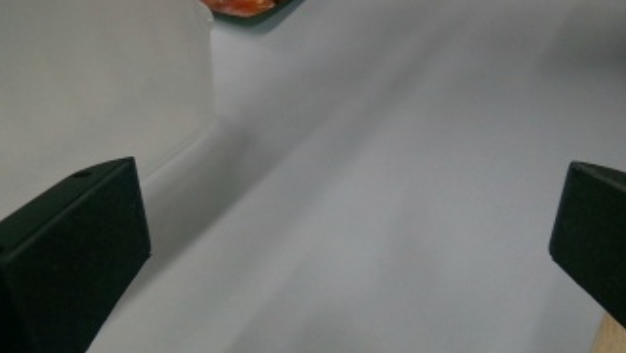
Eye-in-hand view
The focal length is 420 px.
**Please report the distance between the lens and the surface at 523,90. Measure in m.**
Its depth is about 0.221 meters.

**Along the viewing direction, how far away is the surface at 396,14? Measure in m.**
The camera is 0.266 meters from the surface at 396,14.

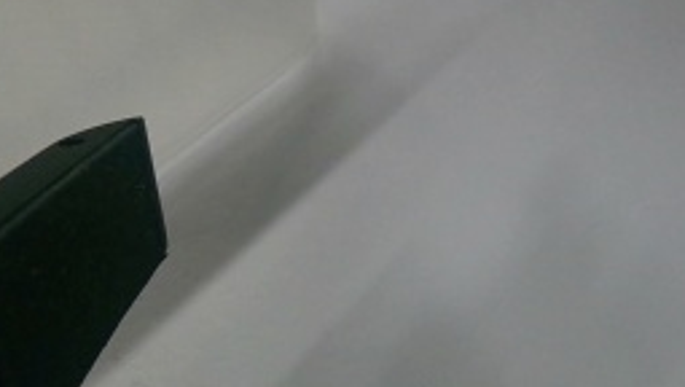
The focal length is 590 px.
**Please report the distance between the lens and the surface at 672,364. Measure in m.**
Its depth is about 0.131 meters.

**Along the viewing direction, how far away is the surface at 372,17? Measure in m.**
The camera is 0.205 meters from the surface at 372,17.

